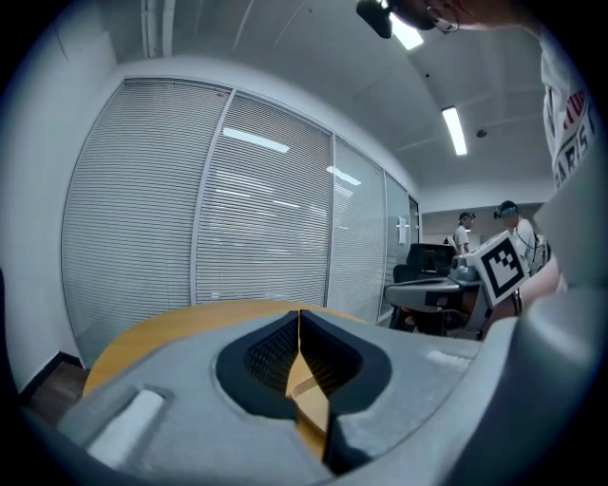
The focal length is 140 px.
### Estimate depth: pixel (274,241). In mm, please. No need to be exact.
1061 mm.

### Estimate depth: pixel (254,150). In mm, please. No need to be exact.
967 mm.

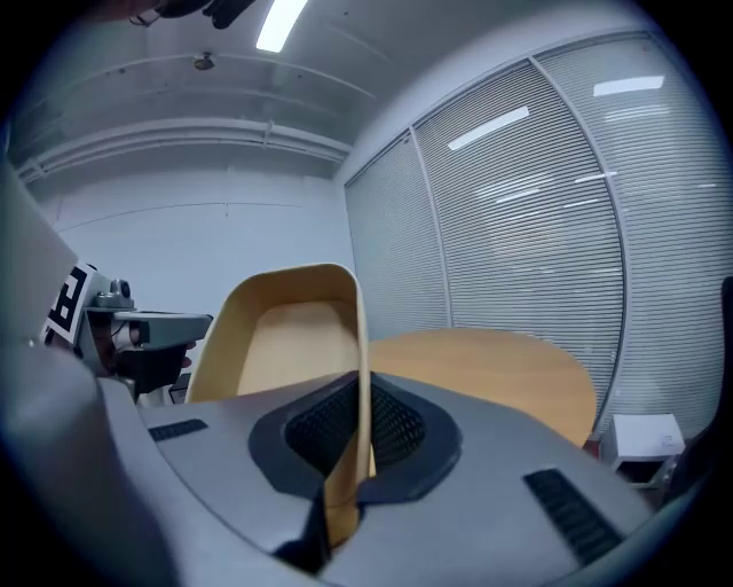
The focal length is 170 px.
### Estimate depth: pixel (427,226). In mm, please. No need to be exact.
1249 mm.

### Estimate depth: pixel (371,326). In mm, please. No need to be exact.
1990 mm.

